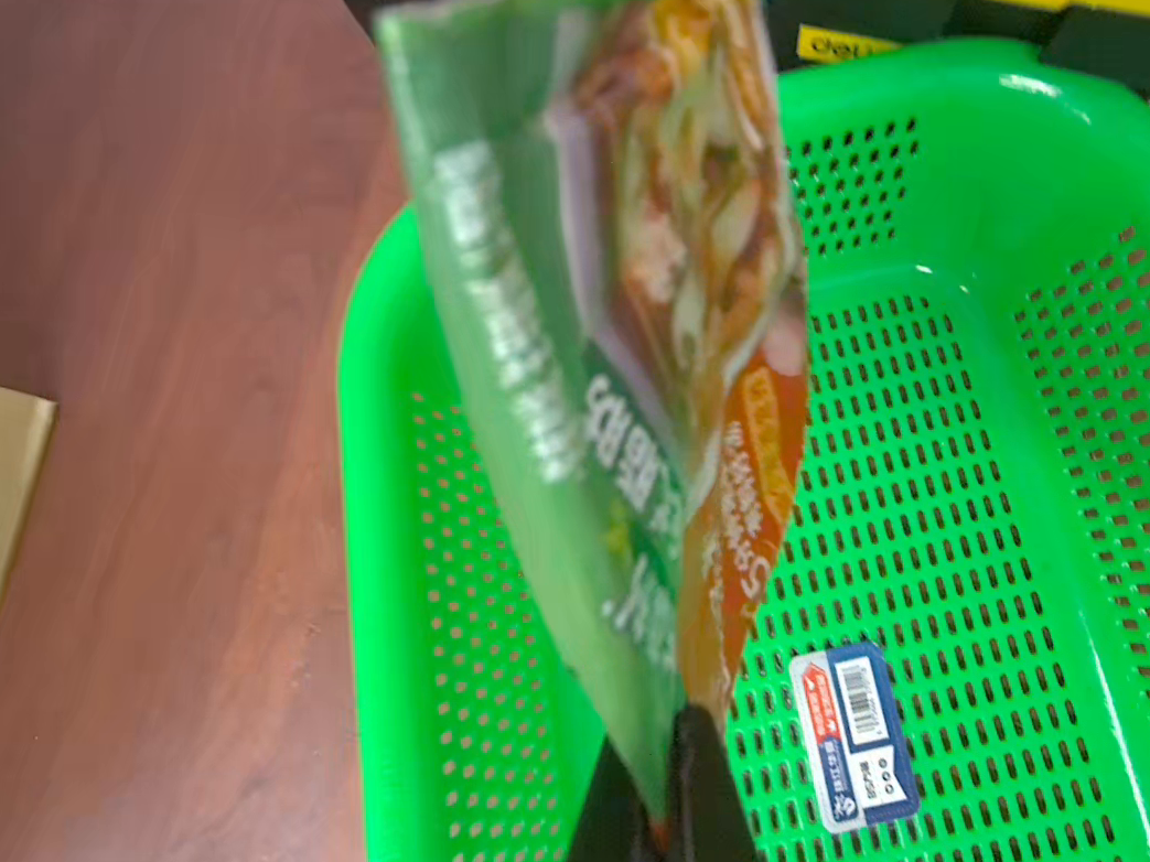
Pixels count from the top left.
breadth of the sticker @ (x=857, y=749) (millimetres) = 36
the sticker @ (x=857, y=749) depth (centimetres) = 26.9
